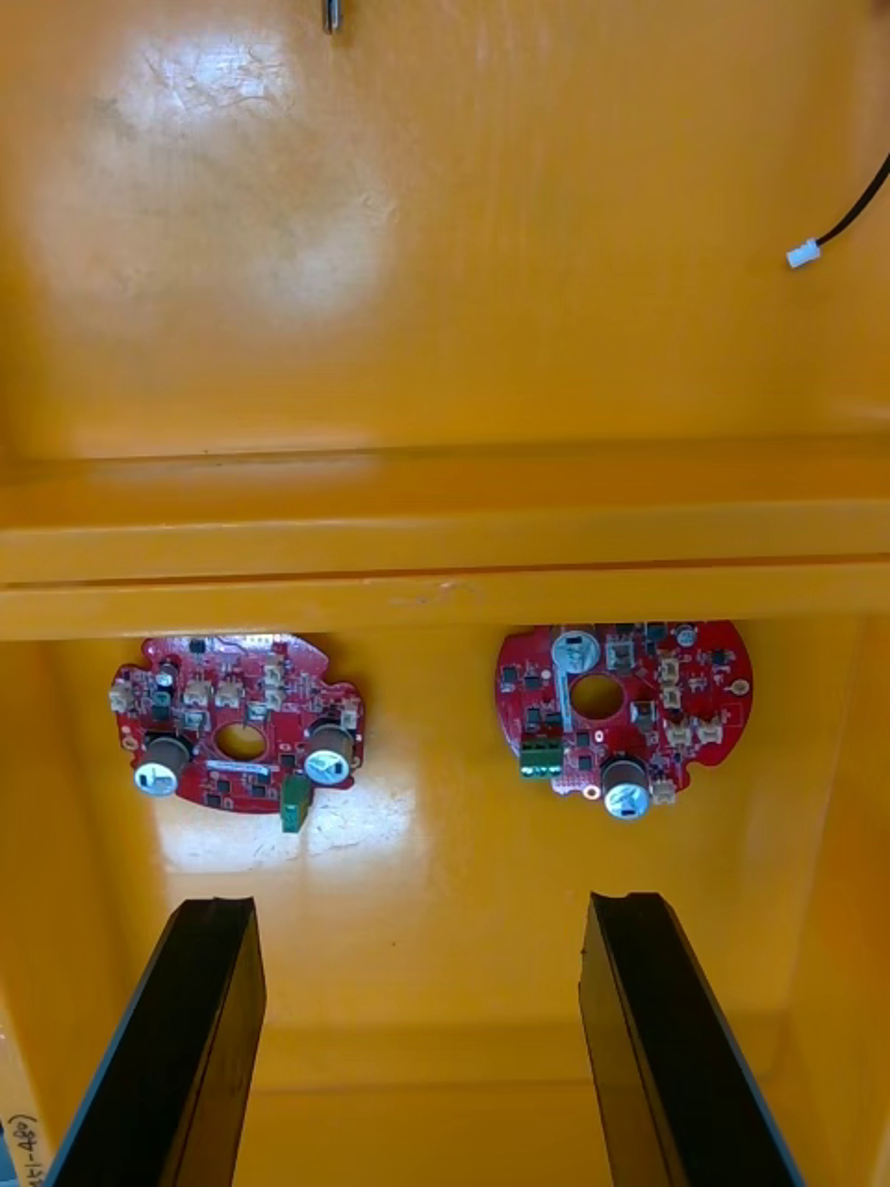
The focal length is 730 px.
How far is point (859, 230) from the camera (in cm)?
21.9
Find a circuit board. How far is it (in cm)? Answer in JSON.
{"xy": [666, 698], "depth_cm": 25.9}
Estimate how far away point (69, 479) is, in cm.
22.7
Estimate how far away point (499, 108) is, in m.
0.21
